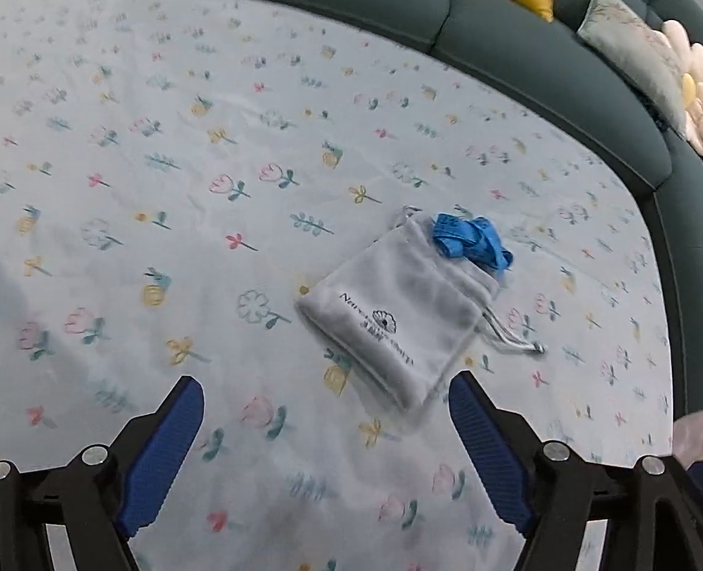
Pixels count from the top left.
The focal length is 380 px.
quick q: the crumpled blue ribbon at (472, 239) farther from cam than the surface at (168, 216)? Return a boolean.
True
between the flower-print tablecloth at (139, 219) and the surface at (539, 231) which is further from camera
The surface at (539, 231) sits farther back.
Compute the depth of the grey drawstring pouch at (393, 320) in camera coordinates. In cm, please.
19.2 cm.
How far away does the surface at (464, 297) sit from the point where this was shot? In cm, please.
It's roughly 20.1 cm from the lens.
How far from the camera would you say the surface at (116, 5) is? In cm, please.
Looks like 25.0 cm.
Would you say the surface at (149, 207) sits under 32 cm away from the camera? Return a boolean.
True
